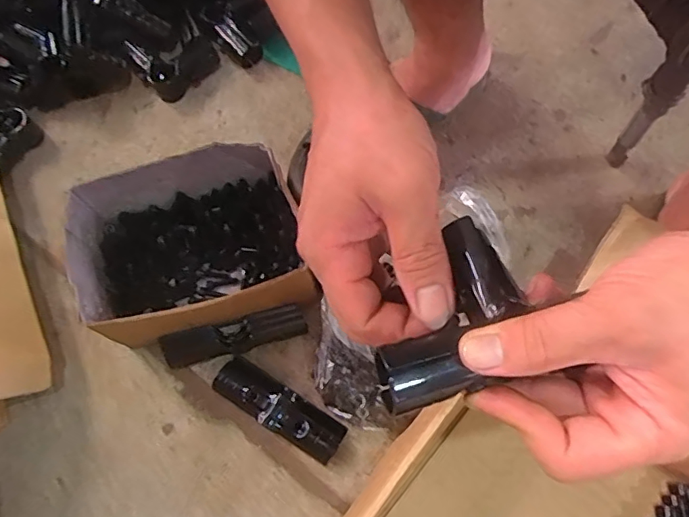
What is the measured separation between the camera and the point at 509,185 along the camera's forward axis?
56.8 cm

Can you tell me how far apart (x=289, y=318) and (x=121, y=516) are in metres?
0.233

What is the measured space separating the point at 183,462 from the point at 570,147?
0.519 metres

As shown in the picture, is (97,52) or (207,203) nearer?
(207,203)

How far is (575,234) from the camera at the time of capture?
0.530 m

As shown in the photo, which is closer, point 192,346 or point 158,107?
point 192,346

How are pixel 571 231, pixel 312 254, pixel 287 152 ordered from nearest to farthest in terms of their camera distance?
pixel 312 254
pixel 571 231
pixel 287 152

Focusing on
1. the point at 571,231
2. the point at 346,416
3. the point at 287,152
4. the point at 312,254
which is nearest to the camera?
the point at 312,254

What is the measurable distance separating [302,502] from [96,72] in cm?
52.5

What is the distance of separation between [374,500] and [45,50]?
1.894 feet

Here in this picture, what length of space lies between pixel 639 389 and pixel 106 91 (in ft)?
2.123

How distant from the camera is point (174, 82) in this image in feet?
2.035

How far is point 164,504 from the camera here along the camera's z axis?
491 millimetres

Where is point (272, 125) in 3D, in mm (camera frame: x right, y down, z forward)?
(-81, -153, 609)

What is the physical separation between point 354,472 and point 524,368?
1.036ft

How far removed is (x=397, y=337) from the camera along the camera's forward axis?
25.9 cm

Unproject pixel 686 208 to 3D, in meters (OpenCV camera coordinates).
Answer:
(0.296, -0.044, 0.432)

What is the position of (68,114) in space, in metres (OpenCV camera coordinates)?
(-0.329, -0.172, 0.652)

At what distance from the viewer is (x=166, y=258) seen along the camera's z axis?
0.539 metres

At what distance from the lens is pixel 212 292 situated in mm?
545

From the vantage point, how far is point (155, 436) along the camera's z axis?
512 millimetres

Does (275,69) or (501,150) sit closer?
(501,150)

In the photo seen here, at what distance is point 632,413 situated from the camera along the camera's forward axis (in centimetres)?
20.9
